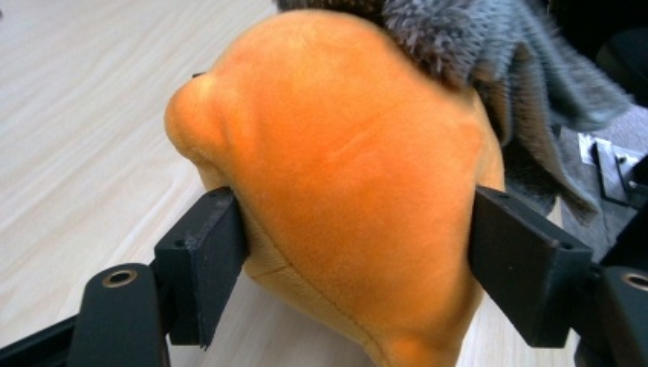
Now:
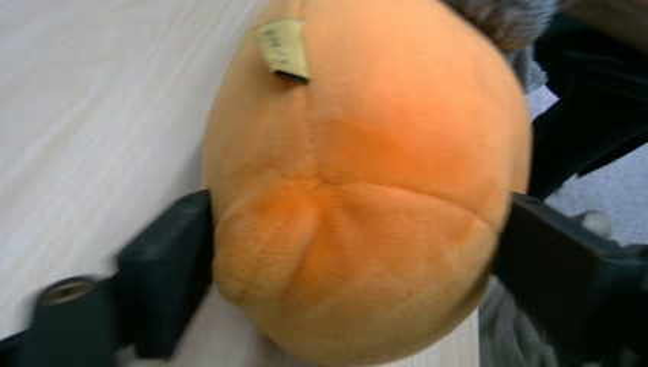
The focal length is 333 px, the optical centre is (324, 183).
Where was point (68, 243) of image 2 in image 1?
hidden
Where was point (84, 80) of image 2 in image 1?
[169, 175]
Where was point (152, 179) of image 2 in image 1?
hidden
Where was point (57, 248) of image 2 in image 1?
hidden
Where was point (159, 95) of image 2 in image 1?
hidden
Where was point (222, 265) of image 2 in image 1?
moved
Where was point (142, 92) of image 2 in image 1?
hidden
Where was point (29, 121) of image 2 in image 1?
[125, 216]
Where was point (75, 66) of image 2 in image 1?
[163, 163]
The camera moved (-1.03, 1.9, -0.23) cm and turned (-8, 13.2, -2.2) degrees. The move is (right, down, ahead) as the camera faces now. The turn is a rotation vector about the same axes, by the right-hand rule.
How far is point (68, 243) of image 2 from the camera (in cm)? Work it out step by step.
In image 1: hidden, so can't triangulate
Depth ~ 13.4 cm
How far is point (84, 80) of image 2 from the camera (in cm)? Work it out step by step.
In image 1: (169, 175)
Lens distortion: small
Corrected for the turn = (169, 175) rotated by (8, -13.2, 2.2) degrees = (60, 114)
Disparity in y = 114 - 80 = 34 px
Pixels from centre = 114 - 183 = -69 px
Depth = (focal length * move down - pixels from centre * move ahead) / disparity = (333 * 1.9 - (-69) * (-0.23)) / 34 = (632.7 - 15.87) / 34 = 616.83 / 34 = 18.1 cm
